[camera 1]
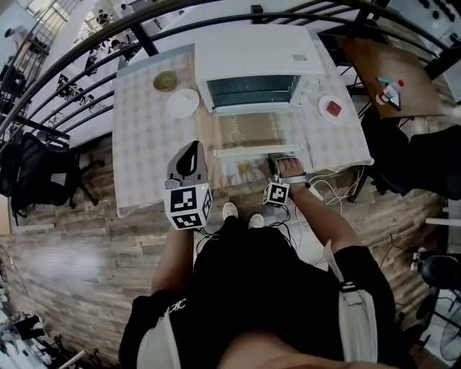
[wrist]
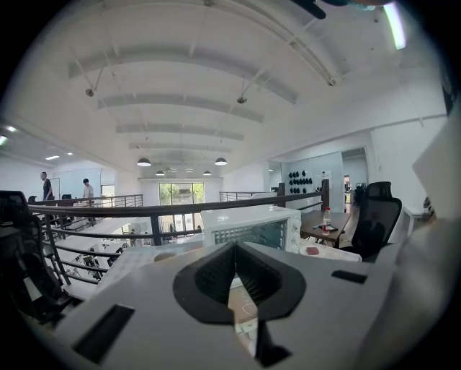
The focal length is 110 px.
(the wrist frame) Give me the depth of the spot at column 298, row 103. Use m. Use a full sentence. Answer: The camera depth at the spot at column 298, row 103 is 2.28 meters.
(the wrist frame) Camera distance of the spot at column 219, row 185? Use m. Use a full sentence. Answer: From the look of it, the spot at column 219, row 185 is 6.72 meters from the camera.
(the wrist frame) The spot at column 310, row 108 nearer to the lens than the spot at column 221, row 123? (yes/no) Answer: yes
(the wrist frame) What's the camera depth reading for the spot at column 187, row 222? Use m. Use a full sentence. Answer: The camera depth at the spot at column 187, row 222 is 7.07 meters.
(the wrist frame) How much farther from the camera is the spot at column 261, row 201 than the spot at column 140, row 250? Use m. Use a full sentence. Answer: The spot at column 261, row 201 sits deeper in the scene than the spot at column 140, row 250, by 0.71 meters.
